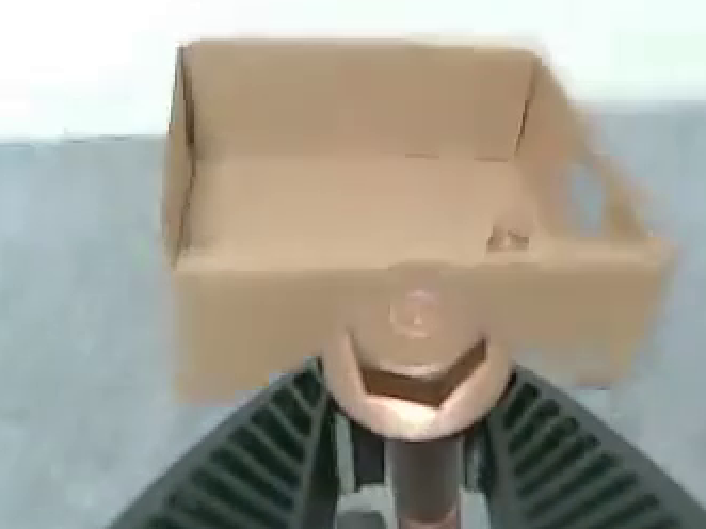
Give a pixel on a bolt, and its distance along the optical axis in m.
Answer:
(412, 370), 0.111 m

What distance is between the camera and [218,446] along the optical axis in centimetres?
10.8

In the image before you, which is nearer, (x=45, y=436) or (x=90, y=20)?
(x=45, y=436)

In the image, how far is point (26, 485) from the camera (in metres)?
0.27

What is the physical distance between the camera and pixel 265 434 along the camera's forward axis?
11.1 cm

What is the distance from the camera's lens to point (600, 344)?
362 millimetres

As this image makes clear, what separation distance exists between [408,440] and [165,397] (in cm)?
19.8

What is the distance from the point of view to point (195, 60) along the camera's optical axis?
43.5 cm

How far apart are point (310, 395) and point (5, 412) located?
0.19 metres

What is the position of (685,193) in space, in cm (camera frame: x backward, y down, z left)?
(-43.9, -3.3, -15.5)

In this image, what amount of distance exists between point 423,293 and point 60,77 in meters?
0.44

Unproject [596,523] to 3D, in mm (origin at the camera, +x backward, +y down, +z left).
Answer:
(-93, 25, -23)

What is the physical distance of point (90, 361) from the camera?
0.993 feet

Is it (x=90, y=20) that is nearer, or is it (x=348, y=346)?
(x=348, y=346)

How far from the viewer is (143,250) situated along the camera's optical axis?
33.7cm

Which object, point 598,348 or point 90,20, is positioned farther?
point 90,20

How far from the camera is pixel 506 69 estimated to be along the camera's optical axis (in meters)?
0.46
